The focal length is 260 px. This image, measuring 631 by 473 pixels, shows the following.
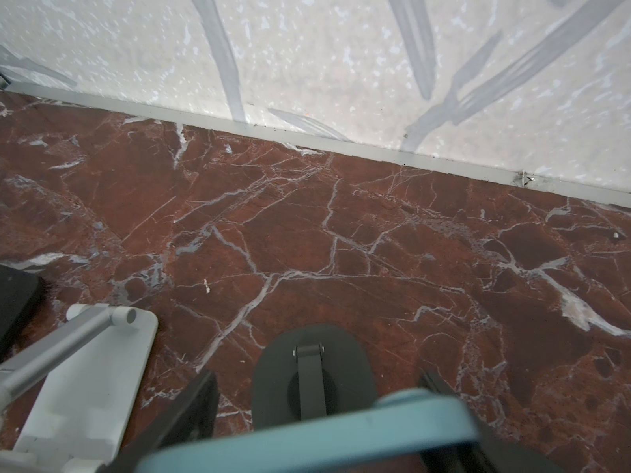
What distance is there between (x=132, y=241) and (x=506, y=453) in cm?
27.7

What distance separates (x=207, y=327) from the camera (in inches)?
7.90

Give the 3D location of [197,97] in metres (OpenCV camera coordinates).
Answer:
(-0.142, -0.157, 0.321)

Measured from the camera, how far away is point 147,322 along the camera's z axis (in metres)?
0.196

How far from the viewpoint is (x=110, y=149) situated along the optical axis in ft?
0.964

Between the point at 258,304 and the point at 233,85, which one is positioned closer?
the point at 258,304

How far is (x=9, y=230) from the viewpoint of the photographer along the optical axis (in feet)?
0.825

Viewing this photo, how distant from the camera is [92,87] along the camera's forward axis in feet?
1.184

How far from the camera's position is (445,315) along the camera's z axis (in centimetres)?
19.5

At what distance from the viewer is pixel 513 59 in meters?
0.201

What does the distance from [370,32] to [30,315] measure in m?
0.345

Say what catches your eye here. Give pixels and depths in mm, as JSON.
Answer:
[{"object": "black round phone stand", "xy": [276, 360], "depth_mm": 187}, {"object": "blue-rimmed phone", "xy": [350, 422], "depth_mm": 51}, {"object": "white stand", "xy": [104, 369], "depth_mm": 182}]

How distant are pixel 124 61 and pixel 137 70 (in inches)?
0.55

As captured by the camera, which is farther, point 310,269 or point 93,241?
point 93,241

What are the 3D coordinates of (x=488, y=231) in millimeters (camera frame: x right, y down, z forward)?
(147, -4, 224)

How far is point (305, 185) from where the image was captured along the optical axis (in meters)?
0.256

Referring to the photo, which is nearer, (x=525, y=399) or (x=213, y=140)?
(x=525, y=399)

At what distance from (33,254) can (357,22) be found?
0.335 meters
